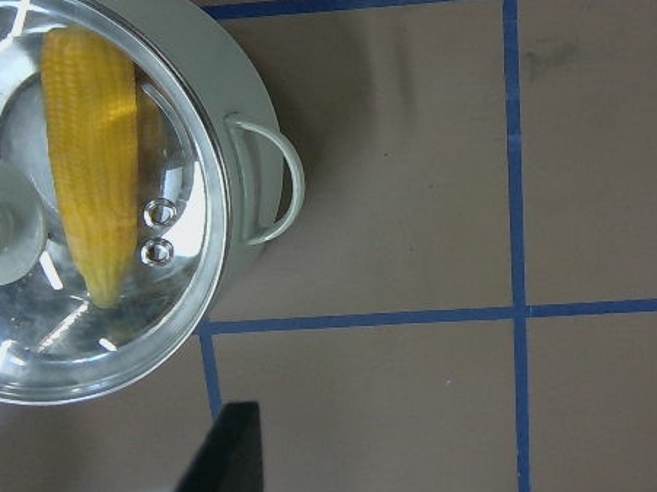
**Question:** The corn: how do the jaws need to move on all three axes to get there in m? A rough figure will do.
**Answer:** 0.20 left; 0.04 up; 0.24 forward

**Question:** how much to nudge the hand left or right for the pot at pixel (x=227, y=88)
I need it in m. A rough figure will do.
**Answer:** 0.12 left

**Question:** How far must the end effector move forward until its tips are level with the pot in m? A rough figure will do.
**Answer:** 0.23

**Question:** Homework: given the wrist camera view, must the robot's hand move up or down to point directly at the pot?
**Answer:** up

